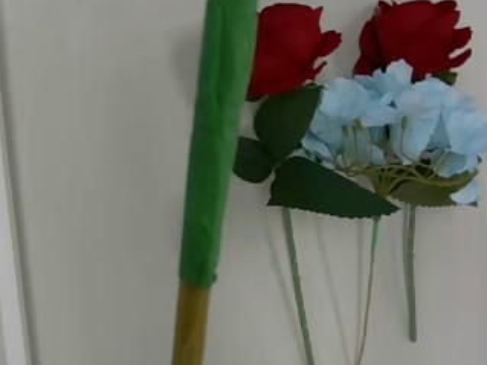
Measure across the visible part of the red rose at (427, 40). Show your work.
Real size ≈ 8.7 cm
Edges: (359, 40), (469, 40)
Apparent size = 469 - 359 = 110 px
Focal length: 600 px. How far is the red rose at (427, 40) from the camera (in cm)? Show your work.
Depth = focal length × real size / apparent size = 600 × 8.7 / 110 = 47.5 cm
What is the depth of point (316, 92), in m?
0.422
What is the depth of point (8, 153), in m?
0.409
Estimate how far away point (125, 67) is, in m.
0.434
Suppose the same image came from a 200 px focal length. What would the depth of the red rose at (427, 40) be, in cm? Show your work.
Depth = focal length × real size / apparent size = 200 × 8.7 / 110 = 15.8 cm
